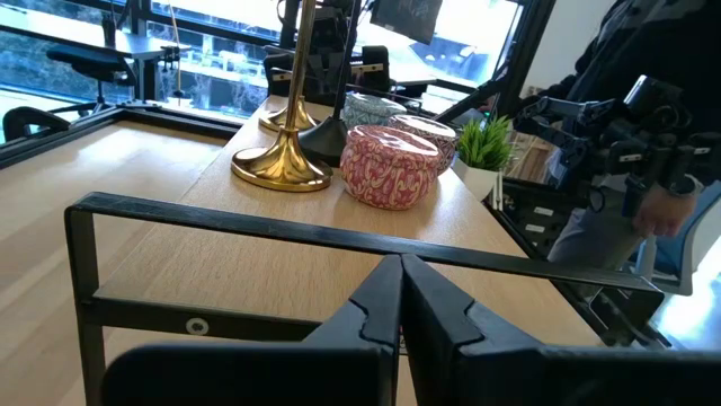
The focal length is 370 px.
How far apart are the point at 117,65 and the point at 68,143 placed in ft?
6.25

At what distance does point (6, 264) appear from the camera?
0.31m

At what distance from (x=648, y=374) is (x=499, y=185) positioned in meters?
0.73

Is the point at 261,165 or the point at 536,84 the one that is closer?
the point at 261,165

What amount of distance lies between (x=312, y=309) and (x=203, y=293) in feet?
0.13

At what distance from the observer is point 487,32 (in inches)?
134.50

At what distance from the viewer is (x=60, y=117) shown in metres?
0.55

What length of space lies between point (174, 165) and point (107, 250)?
0.24 meters

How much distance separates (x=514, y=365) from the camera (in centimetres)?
4.0

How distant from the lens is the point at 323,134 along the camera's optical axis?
0.32 metres

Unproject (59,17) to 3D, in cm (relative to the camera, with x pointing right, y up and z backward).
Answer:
(-187.0, 115.9, -221.4)

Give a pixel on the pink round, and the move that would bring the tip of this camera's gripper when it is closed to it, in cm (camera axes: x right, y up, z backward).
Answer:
(386,167), offset (0.4, 4.3, -11.9)

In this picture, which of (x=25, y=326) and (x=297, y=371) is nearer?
(x=297, y=371)

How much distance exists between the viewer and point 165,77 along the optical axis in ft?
7.40

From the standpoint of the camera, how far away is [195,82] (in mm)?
3351

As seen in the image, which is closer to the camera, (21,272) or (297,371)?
(297,371)

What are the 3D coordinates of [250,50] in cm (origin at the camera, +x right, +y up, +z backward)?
(-105.1, 145.0, -336.2)

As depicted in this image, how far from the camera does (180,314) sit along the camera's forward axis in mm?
120
